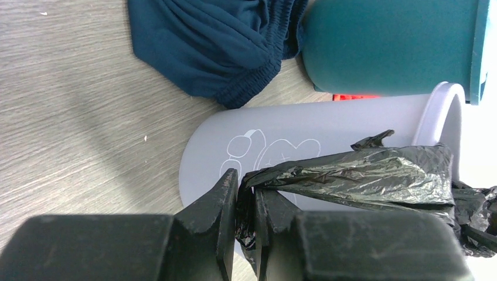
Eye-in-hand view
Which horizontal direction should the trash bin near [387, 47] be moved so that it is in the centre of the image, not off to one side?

left

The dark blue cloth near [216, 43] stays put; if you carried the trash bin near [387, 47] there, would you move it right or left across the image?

left

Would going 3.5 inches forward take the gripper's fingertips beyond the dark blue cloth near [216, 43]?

No.

